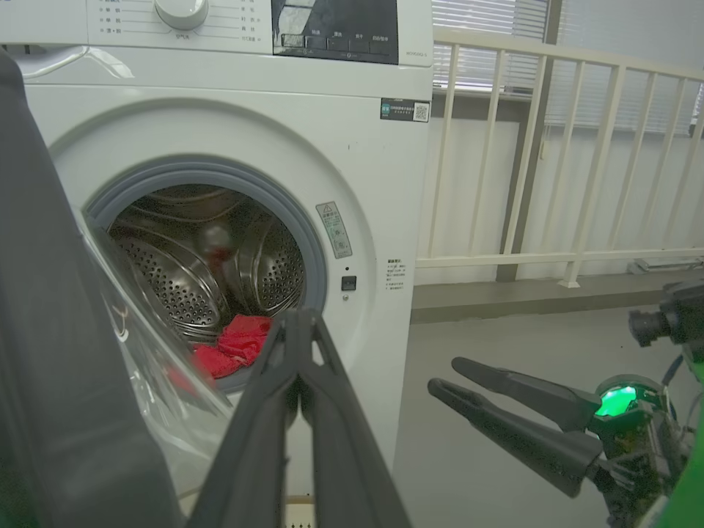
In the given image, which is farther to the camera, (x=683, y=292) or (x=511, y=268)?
(x=511, y=268)

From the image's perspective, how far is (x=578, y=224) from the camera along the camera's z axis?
1791 millimetres

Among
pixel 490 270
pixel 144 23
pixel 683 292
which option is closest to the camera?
pixel 683 292

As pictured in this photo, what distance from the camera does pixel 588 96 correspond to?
5.390 ft

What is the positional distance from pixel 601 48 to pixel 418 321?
1.481 meters

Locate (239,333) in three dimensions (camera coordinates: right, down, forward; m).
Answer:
(-0.176, 0.109, 0.543)

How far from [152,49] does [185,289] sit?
54.5 cm

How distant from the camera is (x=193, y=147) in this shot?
1.323 feet

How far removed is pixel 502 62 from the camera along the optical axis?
1427 millimetres

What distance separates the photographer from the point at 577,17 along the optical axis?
164.9 cm

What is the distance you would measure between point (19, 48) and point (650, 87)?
2.165m

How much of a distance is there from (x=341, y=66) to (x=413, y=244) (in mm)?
238

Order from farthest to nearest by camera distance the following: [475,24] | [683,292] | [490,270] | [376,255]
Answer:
[490,270] > [475,24] > [376,255] > [683,292]

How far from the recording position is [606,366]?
1238 mm

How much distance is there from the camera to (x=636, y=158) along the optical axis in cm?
176.8

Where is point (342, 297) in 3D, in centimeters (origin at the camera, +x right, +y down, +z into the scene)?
(-1.5, 4.9, 51.3)

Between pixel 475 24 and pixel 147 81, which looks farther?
pixel 475 24

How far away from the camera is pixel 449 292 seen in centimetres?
167.5

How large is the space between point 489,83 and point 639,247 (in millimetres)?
1215

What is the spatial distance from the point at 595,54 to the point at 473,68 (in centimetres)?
51.3

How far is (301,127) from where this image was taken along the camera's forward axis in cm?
42.2

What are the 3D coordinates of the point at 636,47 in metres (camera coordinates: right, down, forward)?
(1.296, -0.992, 1.768)

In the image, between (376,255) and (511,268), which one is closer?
(376,255)
